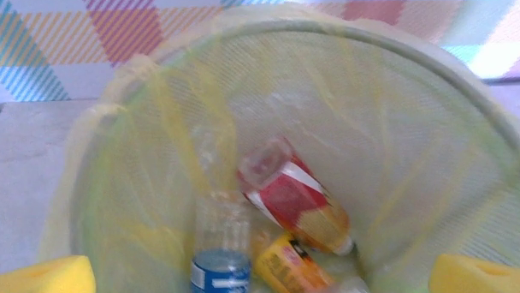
Question: remaining gripper advance to the bottle at x=221, y=264 (centimeters)?
Answer: roughly 18.6 cm

Question: Is the bottle at x=221, y=264 leftward or rightward of the gripper?
Answer: left

Question: Relative to the gripper, how far over to the left or right is the orange label at x=285, y=265 (centimeters)?
Answer: right by 2.9 cm

Question: Determine how far the end effector tips are from the yellow bag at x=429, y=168. Use centimeters.
Answer: roughly 21.7 cm

Question: How far does the arm still need to advance before the fingertips are even with the orange label at x=285, y=265 (centimeters)?
Answer: roughly 20.9 cm

